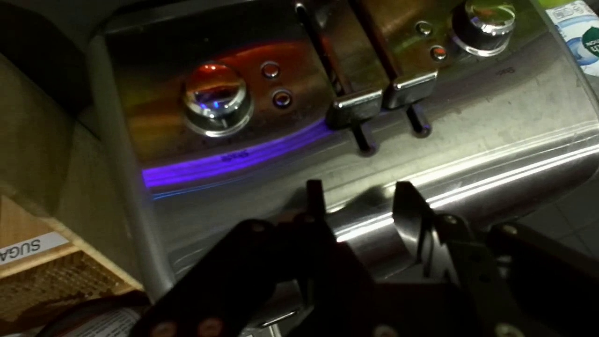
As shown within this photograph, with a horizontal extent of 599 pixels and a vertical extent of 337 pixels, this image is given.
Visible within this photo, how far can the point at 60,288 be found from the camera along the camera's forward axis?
25.2 cm

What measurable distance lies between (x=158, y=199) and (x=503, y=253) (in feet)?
0.47

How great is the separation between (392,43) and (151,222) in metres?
0.16

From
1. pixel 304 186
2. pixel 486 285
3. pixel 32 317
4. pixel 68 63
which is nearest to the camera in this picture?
pixel 486 285

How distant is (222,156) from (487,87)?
15.6 cm

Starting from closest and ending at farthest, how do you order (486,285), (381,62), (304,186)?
(486,285)
(304,186)
(381,62)

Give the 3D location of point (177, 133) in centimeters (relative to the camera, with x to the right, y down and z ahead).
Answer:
(-6.1, -1.8, 17.0)

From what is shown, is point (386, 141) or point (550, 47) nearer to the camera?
point (386, 141)

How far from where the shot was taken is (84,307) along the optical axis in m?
0.27

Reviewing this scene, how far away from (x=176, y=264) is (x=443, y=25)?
202 millimetres

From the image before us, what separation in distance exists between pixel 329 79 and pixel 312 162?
0.05 meters

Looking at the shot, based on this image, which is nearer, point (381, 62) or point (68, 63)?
point (381, 62)

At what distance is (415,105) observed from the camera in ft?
0.62

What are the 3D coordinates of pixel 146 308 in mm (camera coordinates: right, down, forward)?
(-138, 127, 311)

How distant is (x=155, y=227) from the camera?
0.518 ft

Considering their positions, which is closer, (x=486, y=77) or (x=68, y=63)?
(x=486, y=77)

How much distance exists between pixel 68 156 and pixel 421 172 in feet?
0.77

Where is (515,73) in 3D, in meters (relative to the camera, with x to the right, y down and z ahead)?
(0.129, -0.057, 0.206)

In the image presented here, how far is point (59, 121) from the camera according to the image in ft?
0.81

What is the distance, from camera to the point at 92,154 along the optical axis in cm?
27.8

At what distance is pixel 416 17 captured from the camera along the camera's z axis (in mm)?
211

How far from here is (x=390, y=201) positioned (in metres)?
0.18

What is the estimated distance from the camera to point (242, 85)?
0.17m
